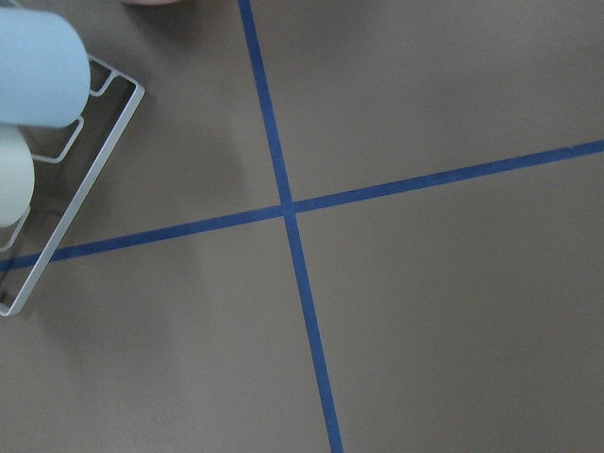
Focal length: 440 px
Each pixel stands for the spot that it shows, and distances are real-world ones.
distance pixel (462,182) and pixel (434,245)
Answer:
Approximately 6.2 centimeters
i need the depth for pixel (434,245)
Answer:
Approximately 39.5 centimeters
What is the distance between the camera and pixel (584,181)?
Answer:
Approximately 38.8 centimeters
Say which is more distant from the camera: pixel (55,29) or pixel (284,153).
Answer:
Pixel (284,153)
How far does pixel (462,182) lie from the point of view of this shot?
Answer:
Approximately 39.4 centimeters
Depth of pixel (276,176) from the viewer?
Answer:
Approximately 40.3 centimeters
